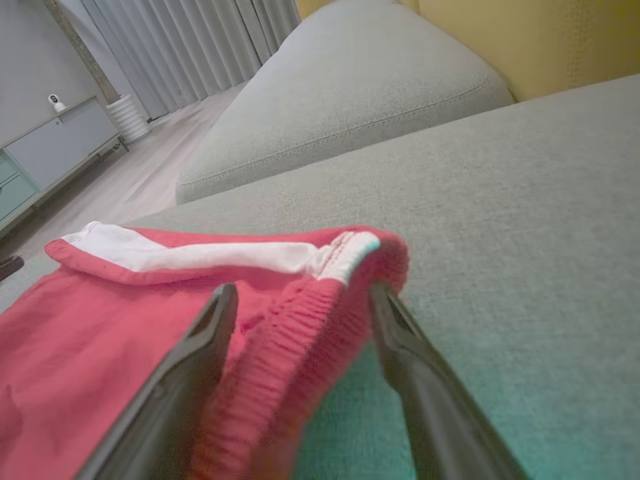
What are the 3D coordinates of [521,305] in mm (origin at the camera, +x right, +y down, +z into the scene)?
(77, 25, 127)

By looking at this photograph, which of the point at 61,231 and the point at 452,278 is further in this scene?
the point at 61,231

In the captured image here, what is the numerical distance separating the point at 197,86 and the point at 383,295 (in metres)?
4.09

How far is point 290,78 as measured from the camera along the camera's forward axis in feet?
2.29

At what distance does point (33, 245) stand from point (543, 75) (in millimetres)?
2318

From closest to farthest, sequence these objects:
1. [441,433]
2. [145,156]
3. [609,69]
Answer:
[441,433] < [609,69] < [145,156]

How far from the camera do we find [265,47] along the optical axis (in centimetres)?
335.4

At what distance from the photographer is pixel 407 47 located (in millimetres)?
621

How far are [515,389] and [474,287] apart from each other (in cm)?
4.5

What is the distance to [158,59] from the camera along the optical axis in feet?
11.28

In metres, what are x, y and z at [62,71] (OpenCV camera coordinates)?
(-2.255, -1.484, 2.782)

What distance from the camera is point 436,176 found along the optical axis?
218mm

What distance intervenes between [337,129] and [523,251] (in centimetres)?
38.3

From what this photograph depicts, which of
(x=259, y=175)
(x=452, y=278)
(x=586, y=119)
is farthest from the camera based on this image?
(x=259, y=175)

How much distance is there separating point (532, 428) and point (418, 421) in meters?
0.06

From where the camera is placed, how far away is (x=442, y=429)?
6.0cm

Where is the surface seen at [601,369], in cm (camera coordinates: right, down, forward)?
(8.8, 4.1, 10.2)

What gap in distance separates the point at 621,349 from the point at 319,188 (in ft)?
0.66

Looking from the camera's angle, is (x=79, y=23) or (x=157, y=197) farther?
(x=79, y=23)

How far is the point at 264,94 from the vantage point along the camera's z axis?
0.70 metres

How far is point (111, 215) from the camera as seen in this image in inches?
65.75

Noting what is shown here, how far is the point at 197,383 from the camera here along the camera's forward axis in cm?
7.1

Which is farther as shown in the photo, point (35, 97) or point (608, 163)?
point (35, 97)
